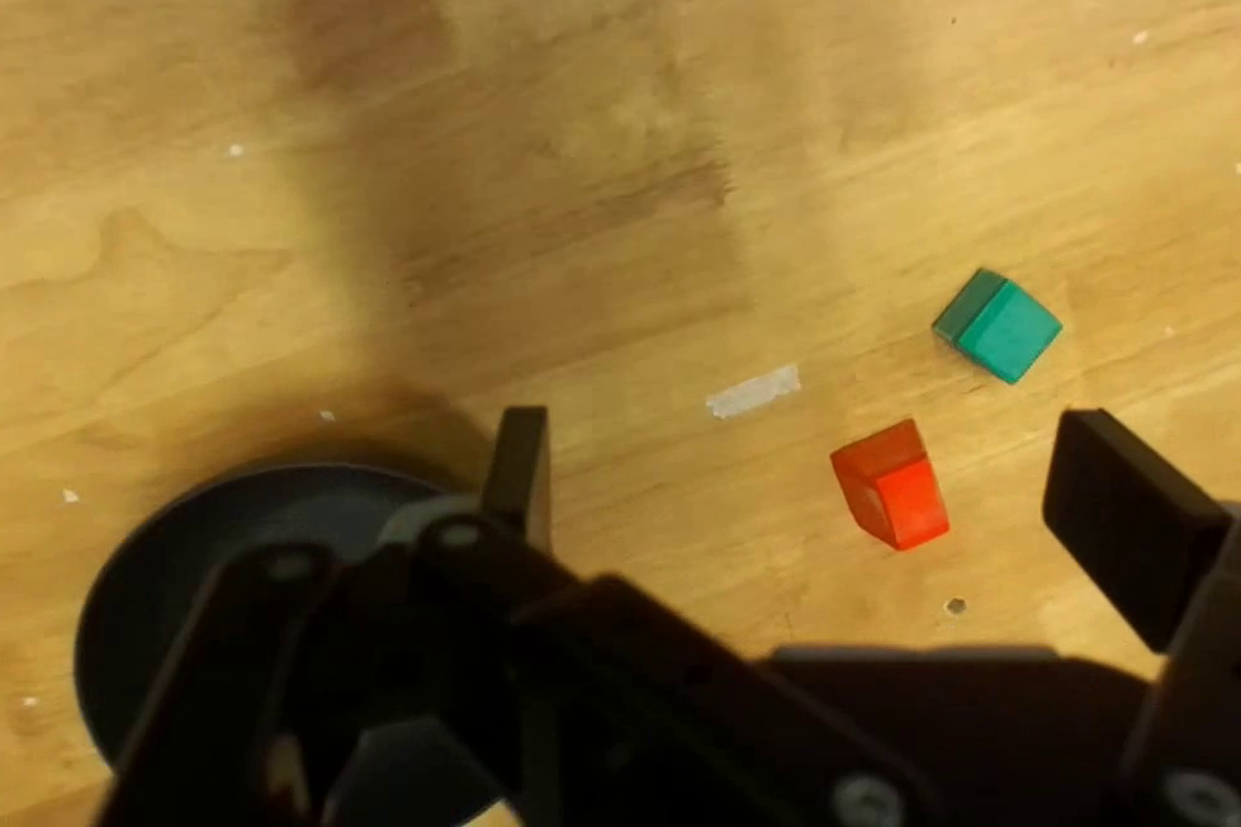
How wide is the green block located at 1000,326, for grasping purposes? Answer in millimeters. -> Roughly 43 millimeters.
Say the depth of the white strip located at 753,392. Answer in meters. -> Roughly 0.388 meters.
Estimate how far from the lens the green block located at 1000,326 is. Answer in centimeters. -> Roughly 38.2 centimeters.
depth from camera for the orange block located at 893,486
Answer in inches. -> Roughly 15.1 inches.
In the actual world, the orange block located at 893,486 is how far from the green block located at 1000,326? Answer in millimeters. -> Roughly 79 millimeters.
